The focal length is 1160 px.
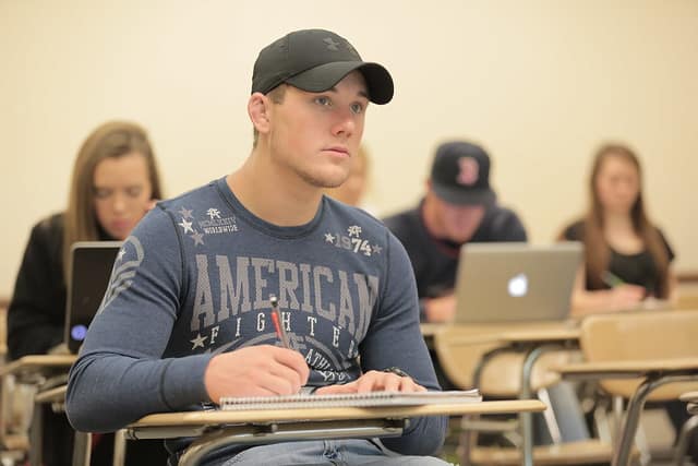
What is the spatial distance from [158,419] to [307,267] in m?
0.50

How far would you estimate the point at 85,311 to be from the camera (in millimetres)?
2588

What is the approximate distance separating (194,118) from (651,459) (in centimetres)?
275

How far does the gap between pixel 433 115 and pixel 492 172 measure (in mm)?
457

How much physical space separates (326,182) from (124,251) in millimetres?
340

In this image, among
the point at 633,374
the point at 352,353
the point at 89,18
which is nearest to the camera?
the point at 352,353

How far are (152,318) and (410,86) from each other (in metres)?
3.68

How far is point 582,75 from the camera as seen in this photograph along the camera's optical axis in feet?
19.8

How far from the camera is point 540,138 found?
601cm

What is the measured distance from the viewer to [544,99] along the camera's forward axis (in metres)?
6.00

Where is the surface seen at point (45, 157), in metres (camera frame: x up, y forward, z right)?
(0.34, 5.26, -1.38)

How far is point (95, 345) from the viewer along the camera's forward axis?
67.1 inches

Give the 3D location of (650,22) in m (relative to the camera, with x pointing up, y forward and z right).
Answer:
(1.11, 6.10, 1.59)

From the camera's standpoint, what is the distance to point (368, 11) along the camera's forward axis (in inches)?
101

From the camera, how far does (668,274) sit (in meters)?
5.14

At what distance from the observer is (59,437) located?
294 centimetres

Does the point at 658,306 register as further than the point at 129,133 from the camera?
Yes

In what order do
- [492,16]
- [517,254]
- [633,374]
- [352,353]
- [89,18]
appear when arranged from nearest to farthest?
[352,353] < [633,374] < [89,18] < [517,254] < [492,16]

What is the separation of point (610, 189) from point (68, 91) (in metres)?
2.45

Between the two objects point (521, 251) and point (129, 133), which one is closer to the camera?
point (129, 133)

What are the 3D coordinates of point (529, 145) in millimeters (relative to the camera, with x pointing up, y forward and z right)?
(453, 6008, 937)

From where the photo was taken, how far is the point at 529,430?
3213mm

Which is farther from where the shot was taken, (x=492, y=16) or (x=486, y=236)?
(x=492, y=16)
